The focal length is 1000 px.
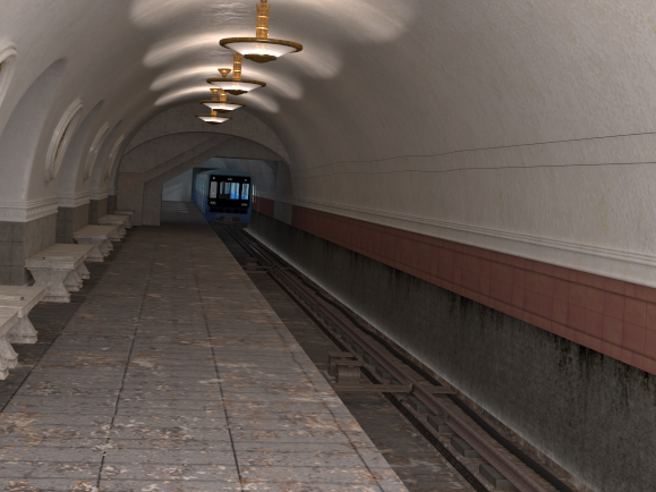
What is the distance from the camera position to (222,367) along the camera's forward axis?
881 cm

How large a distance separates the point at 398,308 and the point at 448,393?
418 centimetres

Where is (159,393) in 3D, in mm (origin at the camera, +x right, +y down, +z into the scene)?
(-1266, 1103, 7614)

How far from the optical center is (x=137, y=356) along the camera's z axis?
910cm

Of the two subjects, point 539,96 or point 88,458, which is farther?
point 539,96

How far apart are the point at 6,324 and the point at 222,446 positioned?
2.21 meters

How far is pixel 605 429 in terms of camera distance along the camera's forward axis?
358 inches

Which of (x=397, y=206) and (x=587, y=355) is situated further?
(x=397, y=206)

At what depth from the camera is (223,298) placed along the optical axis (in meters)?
13.9

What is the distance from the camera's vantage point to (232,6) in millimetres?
13411

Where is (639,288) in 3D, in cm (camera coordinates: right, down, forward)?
(254, 34, 830)

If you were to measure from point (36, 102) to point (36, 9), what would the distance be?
155 inches

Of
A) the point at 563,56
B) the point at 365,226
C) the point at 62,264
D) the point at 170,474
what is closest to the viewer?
the point at 170,474

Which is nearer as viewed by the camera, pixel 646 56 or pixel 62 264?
pixel 646 56

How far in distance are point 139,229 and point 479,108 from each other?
65.7ft

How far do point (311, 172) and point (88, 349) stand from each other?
18414 millimetres

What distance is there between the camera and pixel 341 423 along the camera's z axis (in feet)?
23.1

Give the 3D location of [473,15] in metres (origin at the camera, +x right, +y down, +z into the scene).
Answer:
(1.41, -2.25, 9.68)

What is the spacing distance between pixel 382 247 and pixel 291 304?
17.9ft

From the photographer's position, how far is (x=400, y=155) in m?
16.3

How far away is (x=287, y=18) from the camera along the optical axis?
14.1m

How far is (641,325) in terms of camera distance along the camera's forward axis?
27.1 ft

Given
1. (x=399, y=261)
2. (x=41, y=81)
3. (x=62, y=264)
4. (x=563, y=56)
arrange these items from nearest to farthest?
(x=563, y=56)
(x=41, y=81)
(x=62, y=264)
(x=399, y=261)
